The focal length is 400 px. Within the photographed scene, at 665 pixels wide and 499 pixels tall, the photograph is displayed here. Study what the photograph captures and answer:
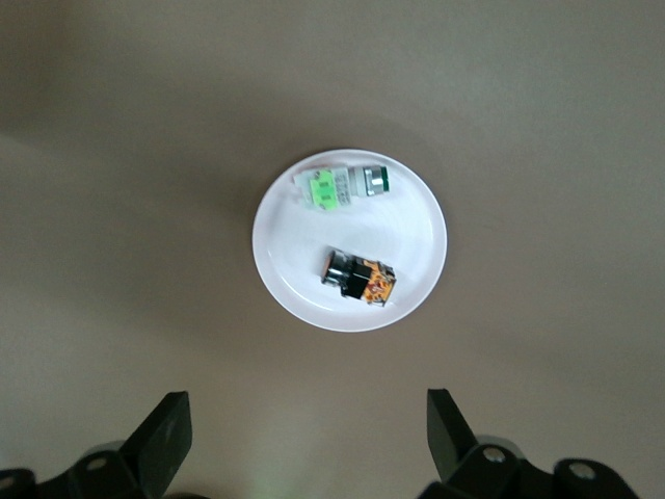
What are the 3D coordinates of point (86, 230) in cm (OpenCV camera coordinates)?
(-25.4, -2.1, 40.8)

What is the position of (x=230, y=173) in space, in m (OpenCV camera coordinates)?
(-0.099, -0.074, 0.381)

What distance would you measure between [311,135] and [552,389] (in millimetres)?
383

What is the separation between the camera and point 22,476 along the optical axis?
0.098m

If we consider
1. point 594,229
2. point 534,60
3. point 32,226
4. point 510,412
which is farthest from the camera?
point 510,412

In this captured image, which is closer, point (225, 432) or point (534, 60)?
point (534, 60)

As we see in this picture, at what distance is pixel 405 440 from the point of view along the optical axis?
1.601 feet

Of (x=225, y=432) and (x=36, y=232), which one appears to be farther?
(x=225, y=432)

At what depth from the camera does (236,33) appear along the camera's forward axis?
33.8 cm

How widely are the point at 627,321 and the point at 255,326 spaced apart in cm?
39.3

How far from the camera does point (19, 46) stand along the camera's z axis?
349 millimetres

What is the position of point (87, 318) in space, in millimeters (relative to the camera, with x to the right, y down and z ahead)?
(-276, 76, 446)

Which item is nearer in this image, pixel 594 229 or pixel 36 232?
pixel 594 229

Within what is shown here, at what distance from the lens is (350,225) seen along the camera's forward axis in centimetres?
39.2

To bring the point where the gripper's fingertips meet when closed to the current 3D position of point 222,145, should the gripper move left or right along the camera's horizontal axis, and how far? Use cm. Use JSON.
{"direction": "left", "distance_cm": 9.3}

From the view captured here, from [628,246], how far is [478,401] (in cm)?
22.7

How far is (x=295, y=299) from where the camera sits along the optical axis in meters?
0.416

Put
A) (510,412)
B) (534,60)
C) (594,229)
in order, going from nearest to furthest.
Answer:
(534,60) → (594,229) → (510,412)

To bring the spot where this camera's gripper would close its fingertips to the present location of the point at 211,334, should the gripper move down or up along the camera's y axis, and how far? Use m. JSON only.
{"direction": "down", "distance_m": 0.033}

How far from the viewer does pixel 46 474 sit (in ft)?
1.767

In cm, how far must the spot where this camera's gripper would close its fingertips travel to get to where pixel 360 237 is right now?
24.6

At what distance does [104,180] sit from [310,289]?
0.748ft

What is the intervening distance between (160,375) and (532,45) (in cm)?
50.6

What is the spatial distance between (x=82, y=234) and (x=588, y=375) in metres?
0.564

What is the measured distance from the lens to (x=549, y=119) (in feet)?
1.148

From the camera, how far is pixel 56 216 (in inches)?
15.92

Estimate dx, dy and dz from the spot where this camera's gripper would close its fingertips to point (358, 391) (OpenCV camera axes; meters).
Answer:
(0.039, 0.103, 0.301)
